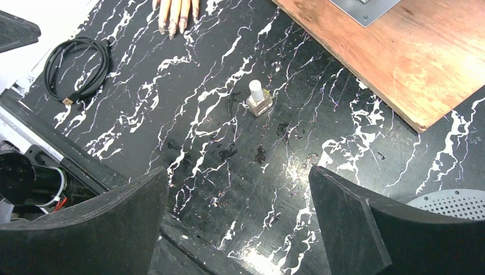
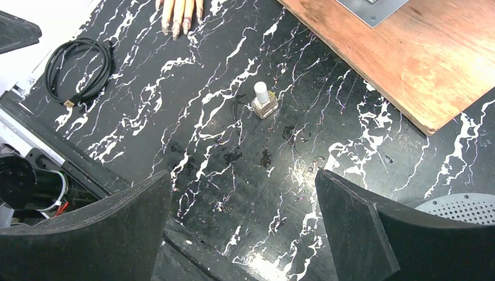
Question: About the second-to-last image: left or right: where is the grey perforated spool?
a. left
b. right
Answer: b.

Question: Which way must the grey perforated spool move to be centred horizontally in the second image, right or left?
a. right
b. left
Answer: b.

